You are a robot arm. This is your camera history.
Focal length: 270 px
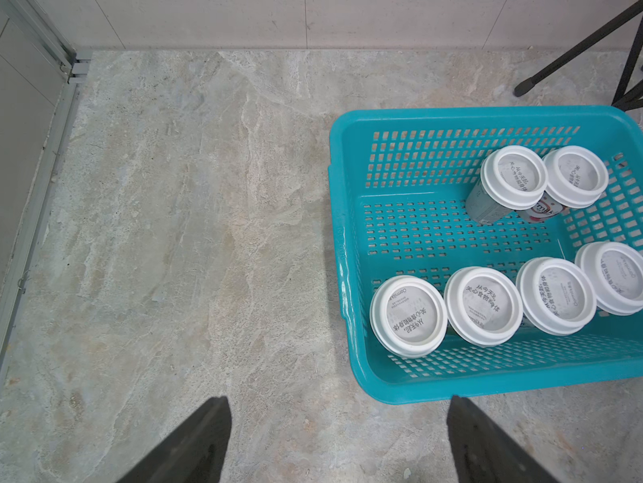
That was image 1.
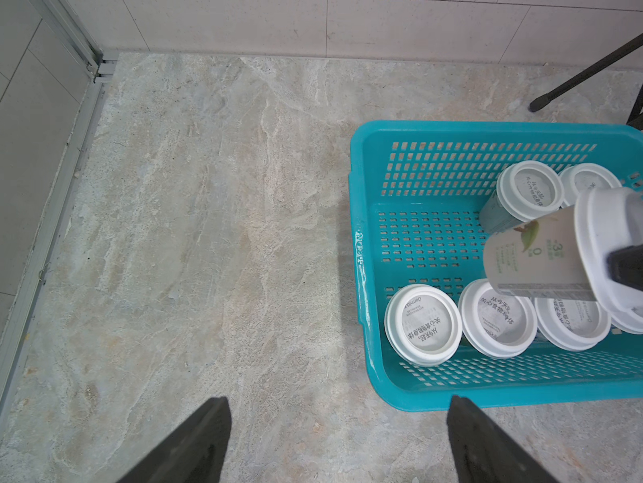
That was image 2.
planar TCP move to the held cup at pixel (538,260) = right by 5.3 in, up by 0.0 in
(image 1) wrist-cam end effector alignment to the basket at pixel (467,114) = right by 5.3 in, up by 3.2 in
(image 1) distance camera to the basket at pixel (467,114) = 11.4 in
